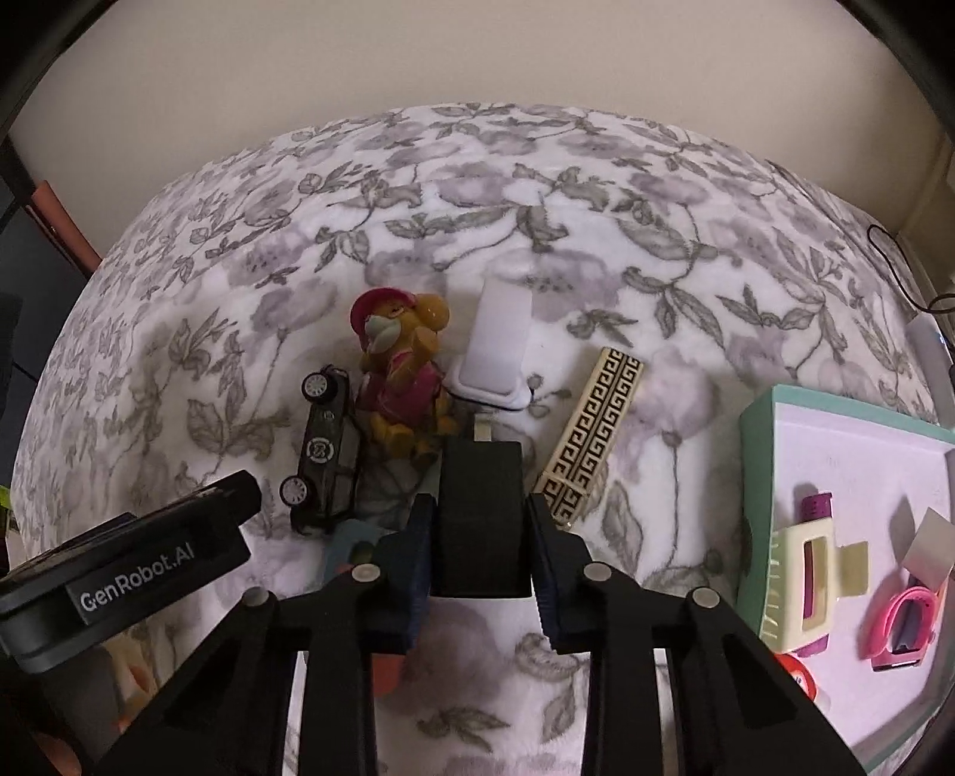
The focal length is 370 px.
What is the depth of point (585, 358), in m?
0.17
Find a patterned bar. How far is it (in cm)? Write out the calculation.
Position in the image: (591, 435)
Opposite edges: (564, 427), (611, 447)
Size in the image = √((611 - 564)² + (447 - 427)²) = 51 px
Actual size ≈ 2.0 cm
Depth = focal length × actual size / size in the image = 370 × 2.0 / 51 = 14.5 cm
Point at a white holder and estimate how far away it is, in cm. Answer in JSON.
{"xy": [498, 352], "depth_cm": 12.1}
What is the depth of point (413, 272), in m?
0.20
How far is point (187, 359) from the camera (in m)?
0.20
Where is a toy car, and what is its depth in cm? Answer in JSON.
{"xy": [325, 454], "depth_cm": 13.2}
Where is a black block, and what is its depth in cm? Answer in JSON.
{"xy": [481, 514], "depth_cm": 10.9}
